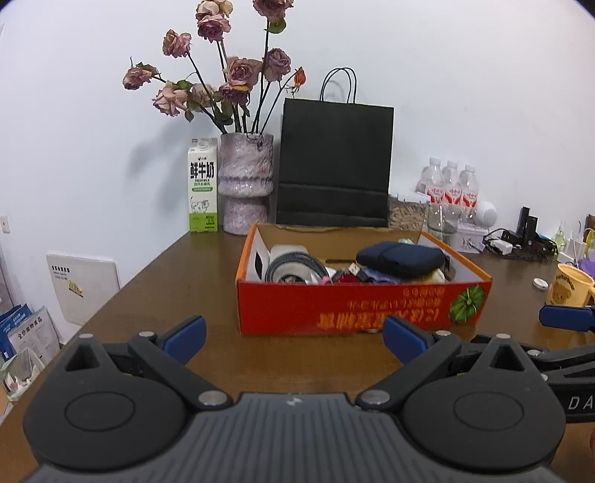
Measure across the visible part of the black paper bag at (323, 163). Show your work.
Physical span ≈ 25.4 cm
Opposite edges: (278, 161), (390, 166)
Apparent span = √((390 − 278)² + (166 − 161)²) = 112 px
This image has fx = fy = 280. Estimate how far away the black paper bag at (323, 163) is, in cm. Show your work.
Distance from the camera = focal length × physical span / apparent span = 280 × 25.4 / 112 = 63.5 cm
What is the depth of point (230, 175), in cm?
60.5
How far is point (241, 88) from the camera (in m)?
0.466
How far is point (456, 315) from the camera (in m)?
0.315
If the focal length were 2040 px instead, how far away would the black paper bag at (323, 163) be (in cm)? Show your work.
Distance from the camera = focal length × physical span / apparent span = 2040 × 25.4 / 112 = 462.6 cm
